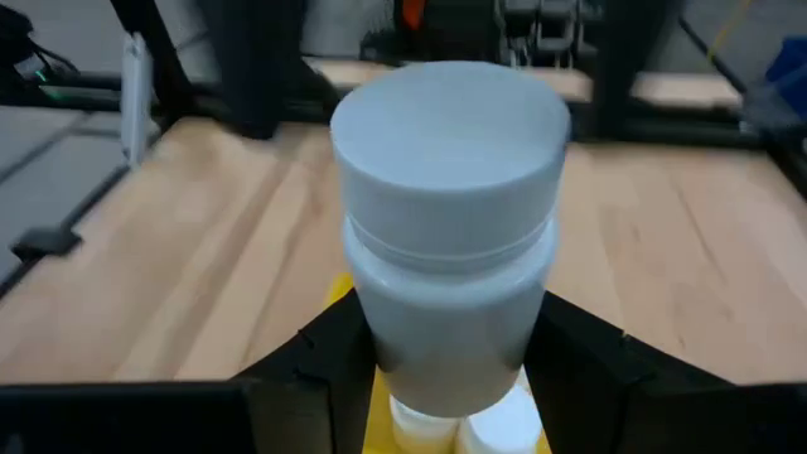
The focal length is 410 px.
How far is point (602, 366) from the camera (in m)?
0.065
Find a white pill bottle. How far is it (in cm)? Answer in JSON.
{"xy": [449, 131], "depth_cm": 6.0}
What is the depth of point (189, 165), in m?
0.469
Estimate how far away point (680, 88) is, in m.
0.548
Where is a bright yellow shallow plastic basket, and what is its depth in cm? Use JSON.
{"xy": [380, 409], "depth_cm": 26.9}
